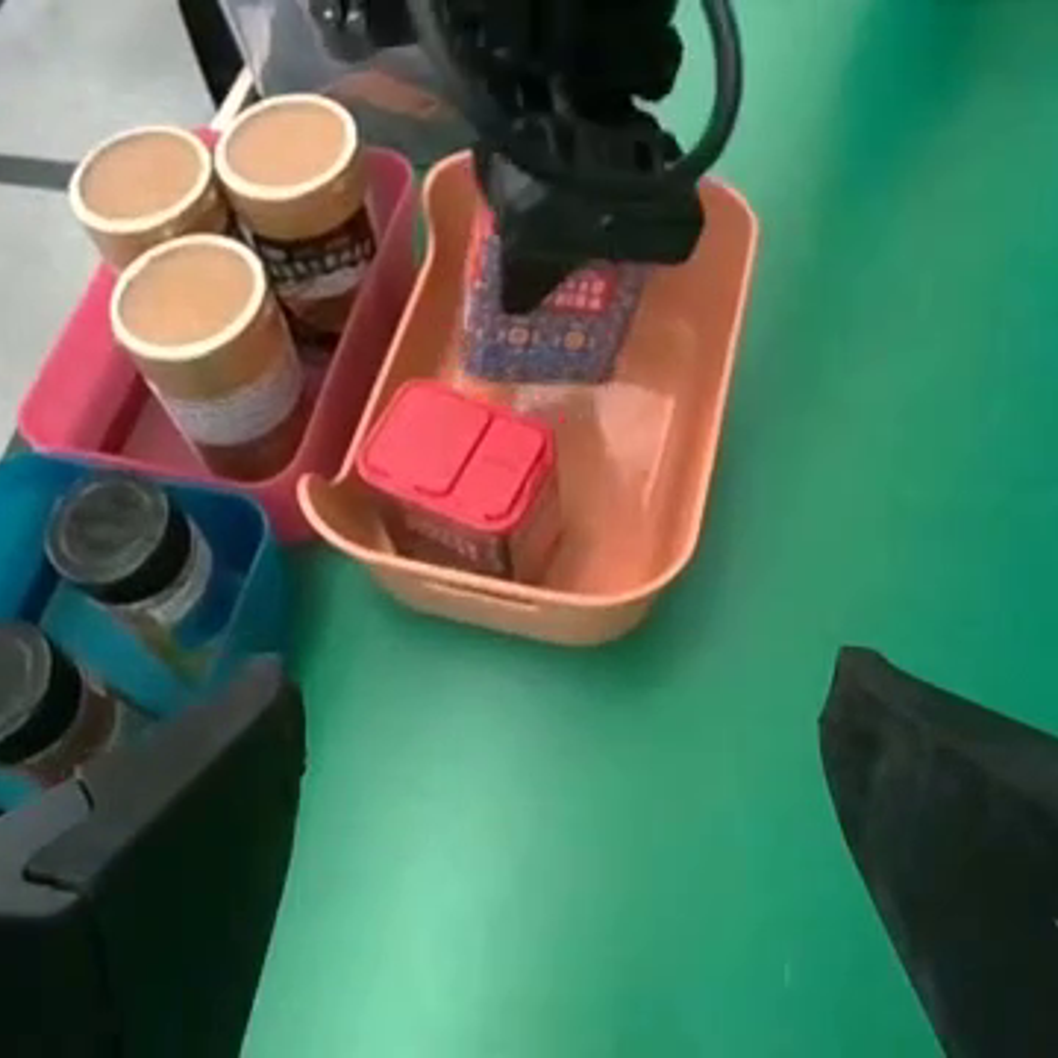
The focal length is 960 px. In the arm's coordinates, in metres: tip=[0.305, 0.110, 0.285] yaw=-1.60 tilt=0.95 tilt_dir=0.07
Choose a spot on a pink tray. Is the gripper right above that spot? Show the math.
Pink tray: at (95, 421)
Spot straight below the gripper: (603, 1020)
Offset right in the image ≈ -0.216 m
Offset up in the image ≈ 0.246 m
Image right, in the arm's axes = (cos(yaw), sin(yaw)) = (cos(-1.60), sin(-1.60)) = (-0.029, -1.000)
Image up, in the arm's axes = (-sin(yaw), cos(yaw)) = (1.000, -0.029)
Move = offset right · image right + offset up · image up = -0.216 · (-0.029, -1.000) + 0.246 · (1.000, -0.029) = (0.252, 0.209) m
New position = tip + move = (0.305, 0.110) + (0.252, 0.209) = (0.557, 0.319) m
Distance to move = √(0.252² + 0.209²) = 0.327 m
Lined up (within 0.02 m)? 0.327 ≥ 0.02, so no
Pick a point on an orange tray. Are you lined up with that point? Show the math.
Orange tray: at (636, 424)
Spot straight below the gripper: (603, 1020)
Offset right in the image ≈ 0.032 m
Offset up in the image ≈ 0.244 m
Image right, in the arm's axes = (cos(yaw), sin(yaw)) = (cos(-1.60), sin(-1.60)) = (-0.029, -1.000)
Image up, in the arm's axes = (-sin(yaw), cos(yaw)) = (1.000, -0.029)
Move = offset right · image right + offset up · image up = 0.032 · (-0.029, -1.000) + 0.244 · (1.000, -0.029) = (0.243, -0.039) m
New position = tip + move = (0.305, 0.110) + (0.243, -0.039) = (0.548, 0.071) m
Distance to move = √(0.243² + (-0.039)²) = 0.246 m
Lined up (within 0.02 m)? 0.246 ≥ 0.02, so no
